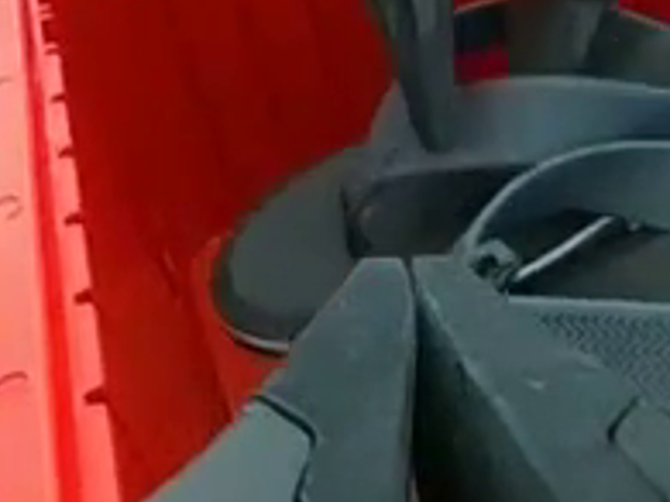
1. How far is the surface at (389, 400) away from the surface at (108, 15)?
16.6 inches
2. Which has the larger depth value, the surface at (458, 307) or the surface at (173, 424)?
the surface at (173, 424)
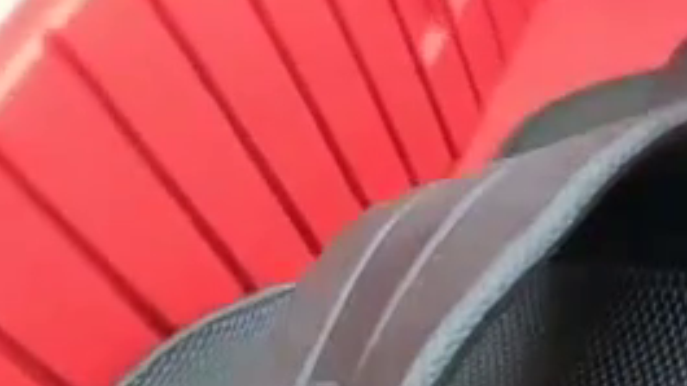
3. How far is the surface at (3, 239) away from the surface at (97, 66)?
2.1 inches
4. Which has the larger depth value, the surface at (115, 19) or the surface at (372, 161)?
the surface at (372, 161)
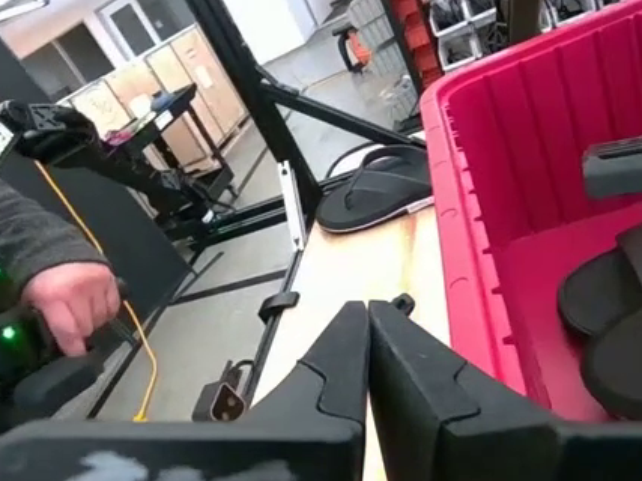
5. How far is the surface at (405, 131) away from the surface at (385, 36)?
23.5 inches
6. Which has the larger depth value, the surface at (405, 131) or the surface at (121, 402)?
the surface at (405, 131)
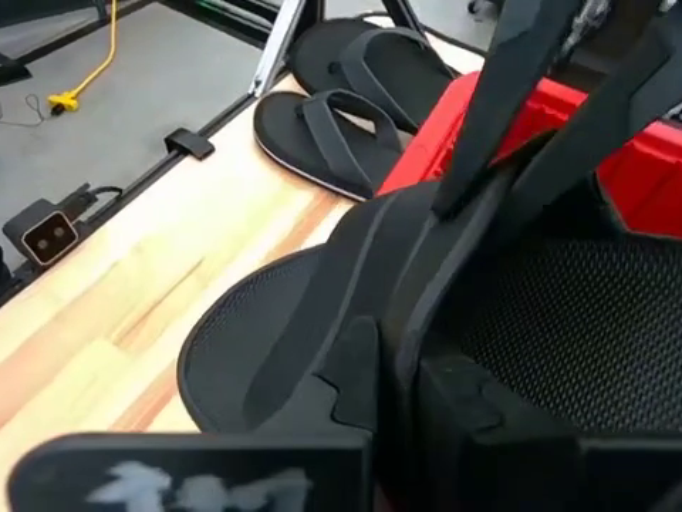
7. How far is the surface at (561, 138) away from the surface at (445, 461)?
2.6 inches
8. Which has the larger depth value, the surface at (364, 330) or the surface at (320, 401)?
the surface at (364, 330)
